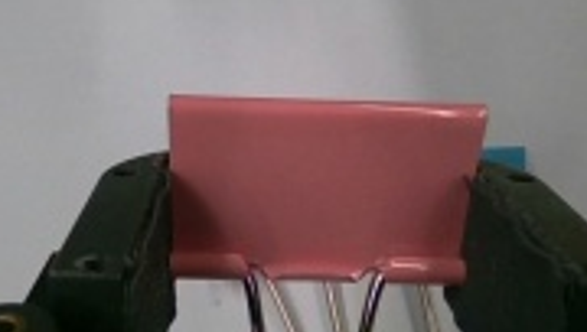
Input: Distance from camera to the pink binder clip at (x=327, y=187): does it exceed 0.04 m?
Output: yes
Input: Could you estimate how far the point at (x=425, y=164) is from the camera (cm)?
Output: 8.4 cm
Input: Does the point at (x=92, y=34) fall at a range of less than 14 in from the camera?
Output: yes
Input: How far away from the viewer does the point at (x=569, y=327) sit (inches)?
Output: 2.6 in
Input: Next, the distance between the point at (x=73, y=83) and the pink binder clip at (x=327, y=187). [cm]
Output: 15.9 cm
